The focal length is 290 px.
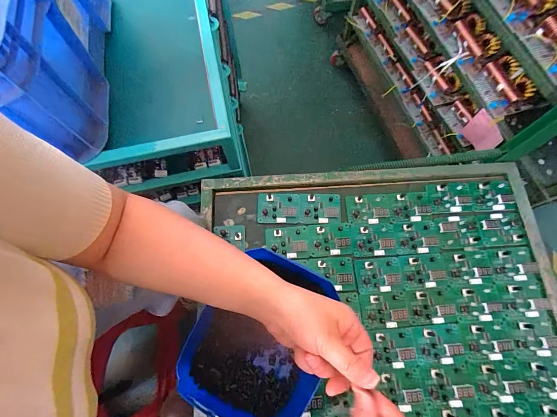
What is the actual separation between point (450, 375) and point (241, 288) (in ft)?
1.13

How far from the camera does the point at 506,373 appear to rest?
1.362ft

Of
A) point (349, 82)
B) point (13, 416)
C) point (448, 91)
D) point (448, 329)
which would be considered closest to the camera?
point (13, 416)

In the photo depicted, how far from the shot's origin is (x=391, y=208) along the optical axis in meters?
0.49

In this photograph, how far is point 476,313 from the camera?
1.448 feet

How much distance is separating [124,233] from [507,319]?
53.7 cm

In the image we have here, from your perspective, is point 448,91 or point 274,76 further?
point 274,76

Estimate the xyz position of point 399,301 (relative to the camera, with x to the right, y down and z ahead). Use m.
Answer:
(0.184, 0.141, 0.448)

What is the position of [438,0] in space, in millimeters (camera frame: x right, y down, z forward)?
(370, -483, 681)

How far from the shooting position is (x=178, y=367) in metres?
0.35

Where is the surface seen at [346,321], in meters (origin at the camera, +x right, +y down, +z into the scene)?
(0.070, 0.115, 0.300)

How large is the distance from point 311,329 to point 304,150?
1.16 m

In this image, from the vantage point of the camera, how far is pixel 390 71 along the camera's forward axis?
960 millimetres

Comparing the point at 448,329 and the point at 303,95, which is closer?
the point at 448,329

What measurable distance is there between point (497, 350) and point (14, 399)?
54.7 cm

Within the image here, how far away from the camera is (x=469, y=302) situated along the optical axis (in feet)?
1.46

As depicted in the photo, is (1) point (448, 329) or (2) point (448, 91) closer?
(1) point (448, 329)

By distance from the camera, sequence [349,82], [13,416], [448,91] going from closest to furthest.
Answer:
[13,416] < [448,91] < [349,82]

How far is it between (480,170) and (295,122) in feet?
3.02

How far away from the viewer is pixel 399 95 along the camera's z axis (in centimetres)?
90.6

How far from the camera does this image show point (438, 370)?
41.3 cm

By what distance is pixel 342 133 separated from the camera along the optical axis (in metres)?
1.28

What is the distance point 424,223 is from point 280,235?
0.24 m
